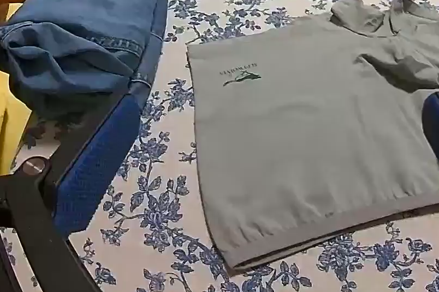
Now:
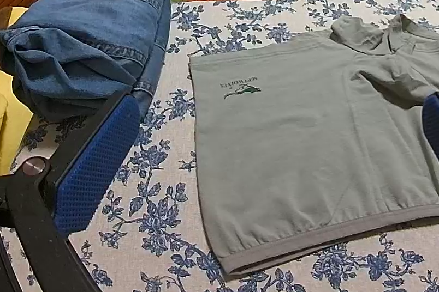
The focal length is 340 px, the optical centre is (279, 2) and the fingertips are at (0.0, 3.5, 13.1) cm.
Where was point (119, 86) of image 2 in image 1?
[116, 79]
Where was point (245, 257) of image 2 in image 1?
[249, 251]
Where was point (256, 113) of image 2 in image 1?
[257, 101]
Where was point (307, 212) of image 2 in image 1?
[311, 202]
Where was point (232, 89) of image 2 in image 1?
[231, 77]
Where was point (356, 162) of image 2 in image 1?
[360, 148]
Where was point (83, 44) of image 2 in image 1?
[78, 37]
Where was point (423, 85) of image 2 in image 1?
[427, 67]
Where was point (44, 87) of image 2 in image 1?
[40, 84]
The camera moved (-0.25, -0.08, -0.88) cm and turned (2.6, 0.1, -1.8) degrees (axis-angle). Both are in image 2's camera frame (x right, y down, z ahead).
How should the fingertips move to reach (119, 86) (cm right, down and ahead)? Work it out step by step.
Same point in image 1: (116, 79)
Lens distortion: too large to triangulate
Depth by eye ≈ 27.1 cm
Right of the camera ≈ -14.1 cm
Down from the camera ≈ 7.5 cm
From the fingertips = (right, down, depth) − fingertips = (-14.1, 7.5, 27.1) − (0.0, 3.5, 13.1) = (-14.1, 4.0, 14.0) cm
Between the fingers? no
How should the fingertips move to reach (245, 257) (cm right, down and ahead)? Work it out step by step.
Same point in image 1: (249, 251)
Lens distortion: too large to triangulate
Depth by eye ≈ 17.8 cm
Right of the camera ≈ -2.3 cm
Down from the camera ≈ 17.1 cm
From the fingertips = (right, down, depth) − fingertips = (-2.3, 17.1, 17.8) − (0.0, 3.5, 13.1) = (-2.3, 13.6, 4.7) cm
Between the fingers? no
